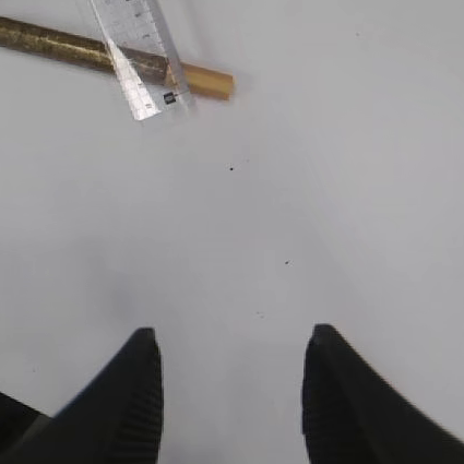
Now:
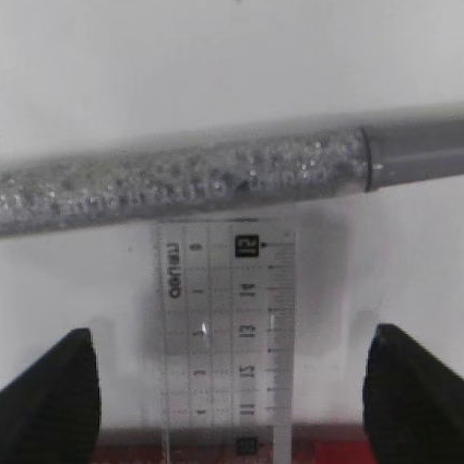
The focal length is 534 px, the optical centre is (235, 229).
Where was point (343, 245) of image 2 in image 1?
out of view
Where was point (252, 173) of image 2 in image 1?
out of view
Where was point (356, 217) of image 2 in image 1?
out of view
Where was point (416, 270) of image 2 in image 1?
out of view
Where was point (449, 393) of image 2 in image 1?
on the gripper
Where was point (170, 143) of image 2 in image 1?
out of view
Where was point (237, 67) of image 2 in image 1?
out of view
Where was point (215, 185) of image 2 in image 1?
out of view
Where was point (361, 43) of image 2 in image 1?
out of view
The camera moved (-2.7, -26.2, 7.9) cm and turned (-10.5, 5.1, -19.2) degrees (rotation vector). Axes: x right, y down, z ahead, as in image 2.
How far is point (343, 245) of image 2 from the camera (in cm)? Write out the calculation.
Same point in image 1: out of view, so can't triangulate
Depth by eye ≈ 12.7 cm
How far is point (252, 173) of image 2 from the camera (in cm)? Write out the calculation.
Same point in image 1: out of view, so can't triangulate
Depth by eye ≈ 10.8 cm
